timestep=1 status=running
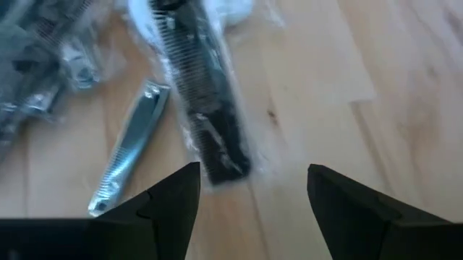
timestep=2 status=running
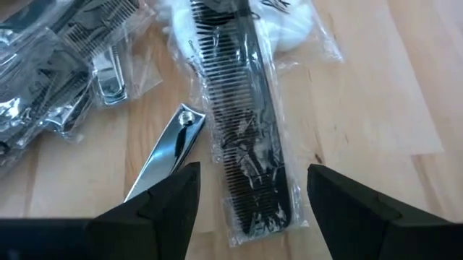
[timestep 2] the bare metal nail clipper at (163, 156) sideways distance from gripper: 4cm to the left
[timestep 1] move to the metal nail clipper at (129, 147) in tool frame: 7cm to the left, 0cm up, 3cm forward
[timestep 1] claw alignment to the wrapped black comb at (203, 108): 3cm to the left, 2cm up
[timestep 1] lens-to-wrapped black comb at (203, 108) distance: 14cm
